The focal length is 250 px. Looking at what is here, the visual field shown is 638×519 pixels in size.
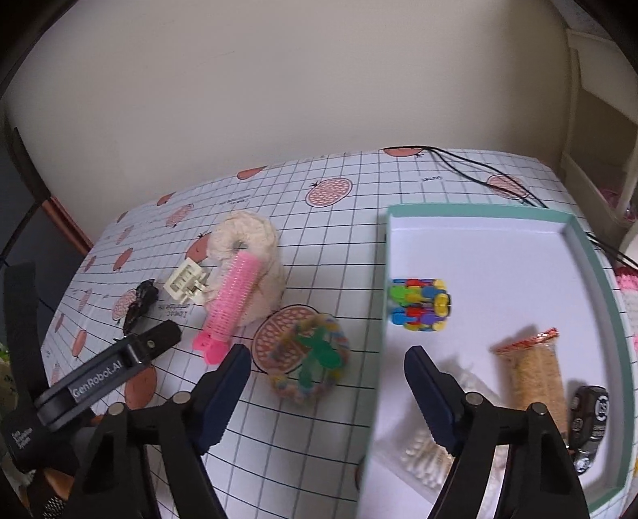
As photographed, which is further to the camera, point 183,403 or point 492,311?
point 492,311

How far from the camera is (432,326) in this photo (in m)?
0.161

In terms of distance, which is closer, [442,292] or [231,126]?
[442,292]

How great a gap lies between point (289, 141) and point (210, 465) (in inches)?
20.43

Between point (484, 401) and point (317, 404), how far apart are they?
0.447 ft

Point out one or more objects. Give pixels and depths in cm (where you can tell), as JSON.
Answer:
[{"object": "snack packet", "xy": [532, 371]}, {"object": "black fob", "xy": [590, 417]}, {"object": "green-rimmed tray", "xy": [475, 208], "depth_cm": 21.8}, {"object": "black cable", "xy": [477, 181]}, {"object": "colourful block toy", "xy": [419, 304], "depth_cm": 16.2}]

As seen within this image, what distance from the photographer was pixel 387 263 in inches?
7.76

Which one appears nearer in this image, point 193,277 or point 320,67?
point 193,277

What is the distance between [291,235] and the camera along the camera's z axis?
0.303 meters

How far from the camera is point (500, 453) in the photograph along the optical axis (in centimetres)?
9.1

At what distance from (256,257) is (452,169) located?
0.981ft

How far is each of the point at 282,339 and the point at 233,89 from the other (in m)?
0.470

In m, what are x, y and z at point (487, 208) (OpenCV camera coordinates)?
(0.174, -0.056, 0.213)

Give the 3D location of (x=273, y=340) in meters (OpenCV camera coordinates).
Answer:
(-0.041, 0.072, 0.215)

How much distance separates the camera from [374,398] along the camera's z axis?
0.519 ft

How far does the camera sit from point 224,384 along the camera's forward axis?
7.7 centimetres

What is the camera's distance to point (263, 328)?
226mm

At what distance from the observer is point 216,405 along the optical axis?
0.069 metres
